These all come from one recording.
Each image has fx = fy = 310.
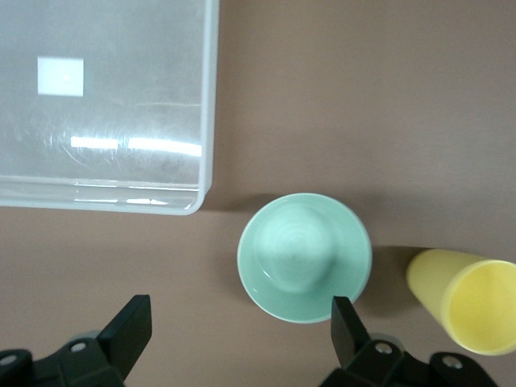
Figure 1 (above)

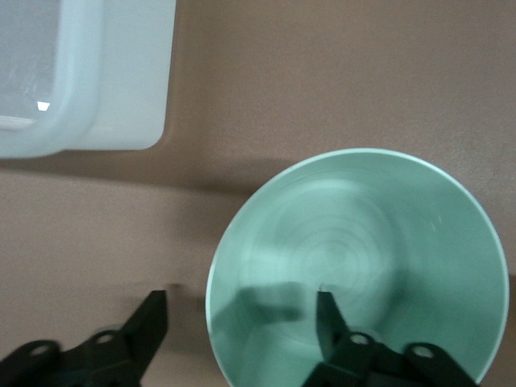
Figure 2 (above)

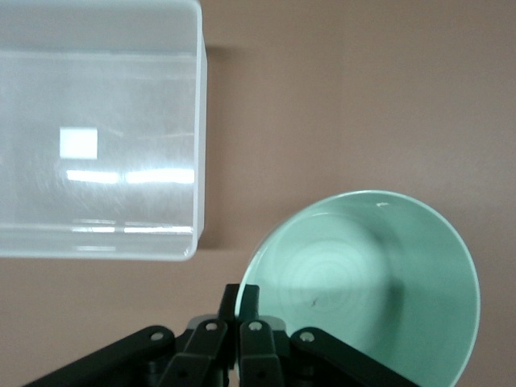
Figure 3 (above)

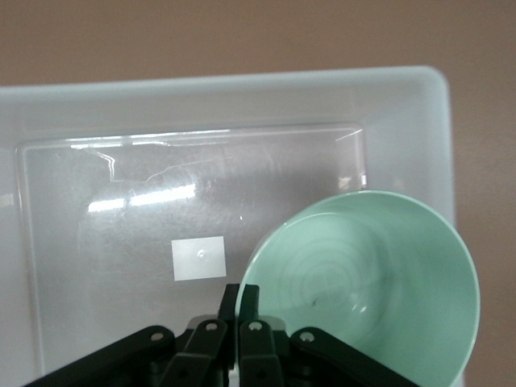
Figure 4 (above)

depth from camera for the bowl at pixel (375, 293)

19.8 cm

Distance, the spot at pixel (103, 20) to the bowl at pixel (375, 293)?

30.9 cm

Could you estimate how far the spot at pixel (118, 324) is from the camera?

27.5 cm

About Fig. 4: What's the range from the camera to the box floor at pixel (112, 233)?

27.3 cm

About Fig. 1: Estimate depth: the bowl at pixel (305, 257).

32.6 cm

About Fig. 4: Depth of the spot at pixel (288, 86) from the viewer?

19.7 cm

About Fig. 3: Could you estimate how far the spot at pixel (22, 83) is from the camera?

37.8 cm

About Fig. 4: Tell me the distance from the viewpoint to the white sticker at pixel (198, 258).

27.8 cm

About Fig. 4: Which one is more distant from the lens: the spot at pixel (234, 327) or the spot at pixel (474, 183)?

the spot at pixel (474, 183)

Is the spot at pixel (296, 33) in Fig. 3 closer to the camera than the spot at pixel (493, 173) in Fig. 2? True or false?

false

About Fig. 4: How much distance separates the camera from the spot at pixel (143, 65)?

27.3 cm

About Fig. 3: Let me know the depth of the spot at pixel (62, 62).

37.8 cm

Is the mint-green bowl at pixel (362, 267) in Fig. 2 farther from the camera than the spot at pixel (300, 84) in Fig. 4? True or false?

false

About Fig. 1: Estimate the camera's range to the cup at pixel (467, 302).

30.4 cm

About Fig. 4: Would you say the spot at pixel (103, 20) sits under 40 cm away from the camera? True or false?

true

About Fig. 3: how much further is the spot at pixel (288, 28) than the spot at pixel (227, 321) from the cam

25.8 cm

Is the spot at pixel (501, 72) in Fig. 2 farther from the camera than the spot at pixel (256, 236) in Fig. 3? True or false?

false

